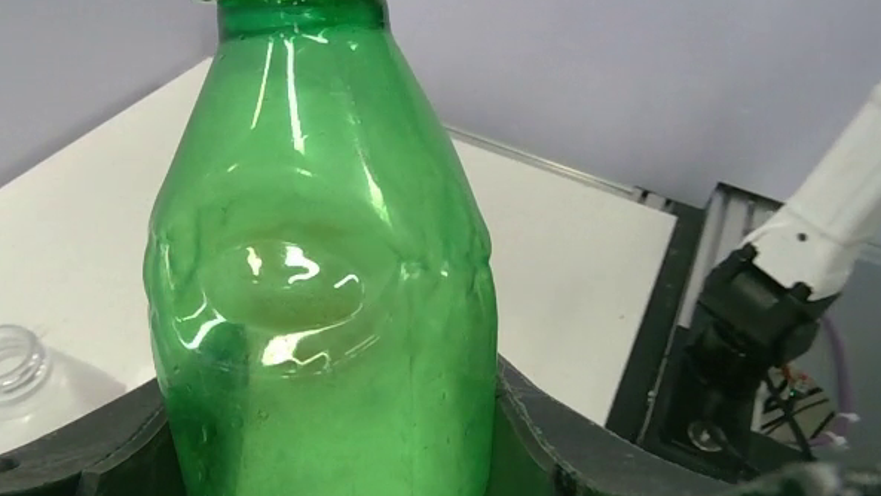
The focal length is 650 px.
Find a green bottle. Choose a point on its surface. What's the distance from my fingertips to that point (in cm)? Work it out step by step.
Where the fingertips would meet: at (354, 350), depth: about 14.9 cm
Green bottle: at (323, 357), depth: about 8.4 cm
Ahead = object depth - fingertip depth = 8.4 - 14.9 = -6.5 cm
Right of the fingertips: about -0.2 cm
Down from the fingertips: about -0.6 cm
Straight-line distance = sqrt(ahead^2 + right^2 + down^2) = sqrt((-6.5)^2 + (-0.2)^2 + (-0.6)^2) = 6.5 cm
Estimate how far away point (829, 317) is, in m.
0.666
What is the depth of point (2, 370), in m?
0.309
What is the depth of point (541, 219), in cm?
74.9
